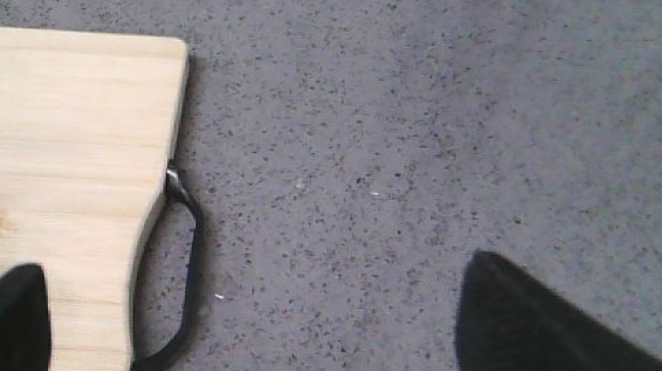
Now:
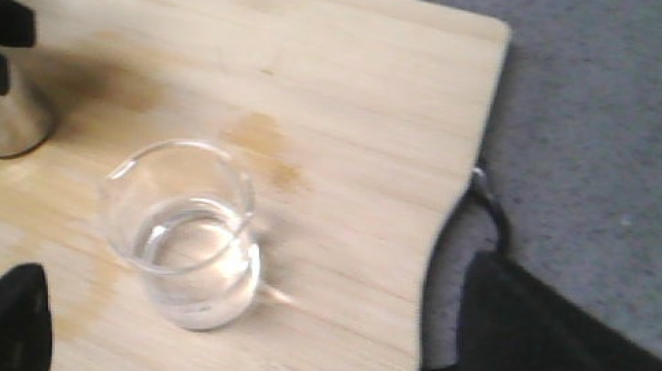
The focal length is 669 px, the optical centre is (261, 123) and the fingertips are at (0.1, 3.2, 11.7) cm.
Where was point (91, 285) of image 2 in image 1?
out of view
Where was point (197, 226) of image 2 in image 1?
out of view
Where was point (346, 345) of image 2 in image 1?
[62, 363]
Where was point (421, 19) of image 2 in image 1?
[110, 50]
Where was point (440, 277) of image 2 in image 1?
[153, 275]
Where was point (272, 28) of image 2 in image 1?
out of view
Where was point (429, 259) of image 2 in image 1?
[135, 261]
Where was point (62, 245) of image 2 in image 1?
out of view
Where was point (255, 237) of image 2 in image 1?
out of view
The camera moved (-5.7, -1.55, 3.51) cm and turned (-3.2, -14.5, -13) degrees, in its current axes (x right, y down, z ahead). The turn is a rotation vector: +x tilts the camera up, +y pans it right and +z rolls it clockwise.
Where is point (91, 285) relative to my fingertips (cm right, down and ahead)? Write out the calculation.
Same point in image 1: out of view, so can't triangulate
Depth ~ 26.3 cm
Right of the camera = (x - centre x) * depth / focal length = (91 - 261) * 26.3 / 669 = -6.7 cm
Down from the camera = (y - centre y) * depth / focal length = (285 - 123) * 26.3 / 669 = 6.4 cm
Offset = (right, down, depth) - fingertips = (-6.7, 6.4, 26.3) - (0.1, 3.2, 11.7) = (-6.8, 3.2, 14.6) cm
Between the fingers? no
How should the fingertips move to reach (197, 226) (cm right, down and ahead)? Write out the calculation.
Same point in image 1: out of view, so can't triangulate
Depth ~ 27.4 cm
Right of the camera = (x - centre x) * depth / focal length = (197 - 261) * 27.4 / 669 = -2.6 cm
Down from the camera = (y - centre y) * depth / focal length = (226 - 123) * 27.4 / 669 = 4.2 cm
Offset = (right, down, depth) - fingertips = (-2.6, 4.2, 27.4) - (0.1, 3.2, 11.7) = (-2.7, 1.0, 15.7) cm
Between the fingers? no
